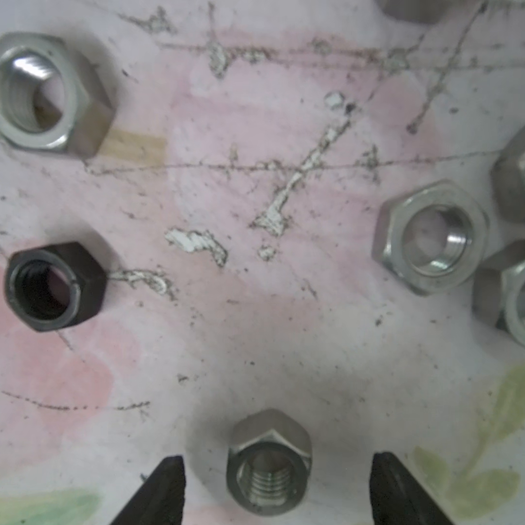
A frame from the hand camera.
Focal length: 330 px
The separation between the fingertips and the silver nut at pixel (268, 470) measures 0.2 inches.
